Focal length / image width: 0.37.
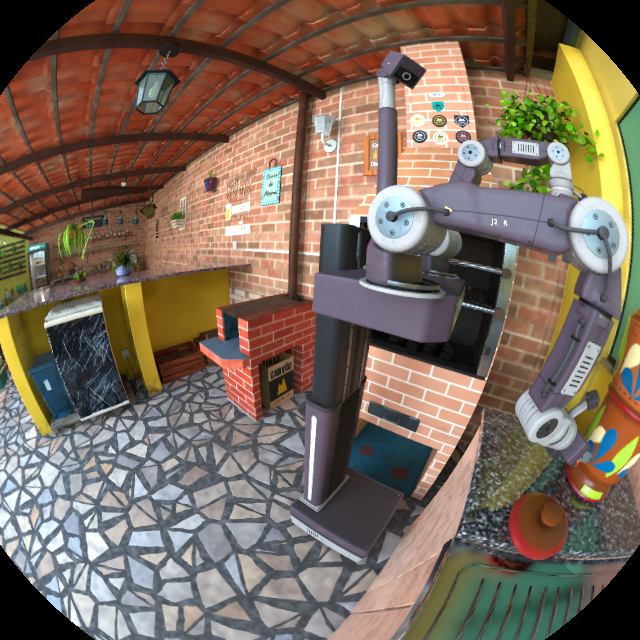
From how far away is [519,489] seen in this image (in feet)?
0.930

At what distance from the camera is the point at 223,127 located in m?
2.064

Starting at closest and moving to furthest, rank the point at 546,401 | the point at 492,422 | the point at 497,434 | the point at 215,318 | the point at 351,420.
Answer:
the point at 546,401, the point at 497,434, the point at 492,422, the point at 351,420, the point at 215,318

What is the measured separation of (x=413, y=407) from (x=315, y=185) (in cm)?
176.5

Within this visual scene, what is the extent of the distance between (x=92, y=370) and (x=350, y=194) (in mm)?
2437

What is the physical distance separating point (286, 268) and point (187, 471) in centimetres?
186.2

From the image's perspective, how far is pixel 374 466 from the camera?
1348 mm

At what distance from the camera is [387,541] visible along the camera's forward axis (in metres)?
0.816

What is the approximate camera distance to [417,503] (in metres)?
1.037

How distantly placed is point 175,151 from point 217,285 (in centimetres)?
225.0

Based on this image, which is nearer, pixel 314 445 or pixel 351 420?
pixel 314 445

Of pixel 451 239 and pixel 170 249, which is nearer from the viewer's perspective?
pixel 451 239

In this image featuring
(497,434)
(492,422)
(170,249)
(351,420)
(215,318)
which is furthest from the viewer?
(170,249)

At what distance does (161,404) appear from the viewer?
5.597 feet

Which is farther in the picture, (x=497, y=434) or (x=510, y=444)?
(x=497, y=434)

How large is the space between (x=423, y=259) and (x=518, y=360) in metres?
1.161

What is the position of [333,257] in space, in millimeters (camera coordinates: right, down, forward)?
(31, -144, 529)

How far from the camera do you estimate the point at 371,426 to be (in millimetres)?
1735

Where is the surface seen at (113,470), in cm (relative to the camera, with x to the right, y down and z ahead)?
(-141.4, 103.1, 92.6)

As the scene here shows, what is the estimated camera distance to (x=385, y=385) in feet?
3.483

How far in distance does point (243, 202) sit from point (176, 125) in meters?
1.308

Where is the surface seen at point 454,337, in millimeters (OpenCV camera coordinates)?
(848, 110, 1318)

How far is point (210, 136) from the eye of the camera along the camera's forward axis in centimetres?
206.2
